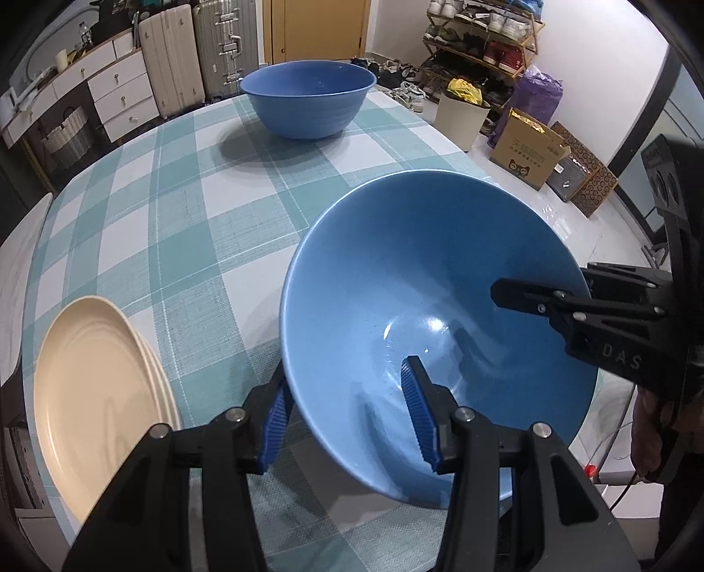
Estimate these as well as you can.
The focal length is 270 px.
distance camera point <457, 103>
Approx. 842 mm
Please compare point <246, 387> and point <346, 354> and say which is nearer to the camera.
Point <346, 354>
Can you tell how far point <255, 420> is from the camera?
Approx. 75 mm
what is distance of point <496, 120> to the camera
Approx. 1135 mm
